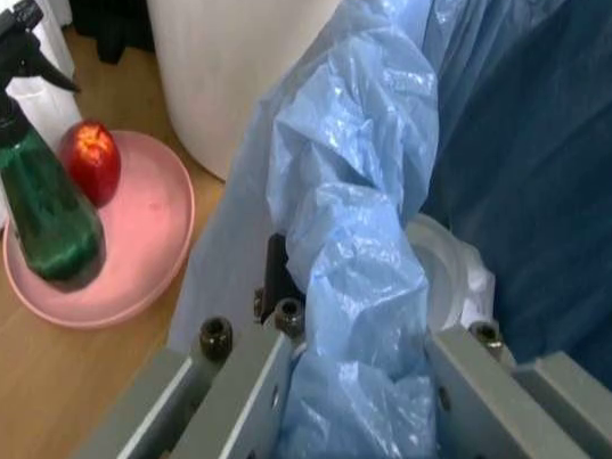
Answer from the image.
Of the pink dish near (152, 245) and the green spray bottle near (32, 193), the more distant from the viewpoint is the pink dish.
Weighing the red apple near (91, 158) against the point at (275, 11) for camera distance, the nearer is the point at (275, 11).
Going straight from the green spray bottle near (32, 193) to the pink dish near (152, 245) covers 13.8 cm.
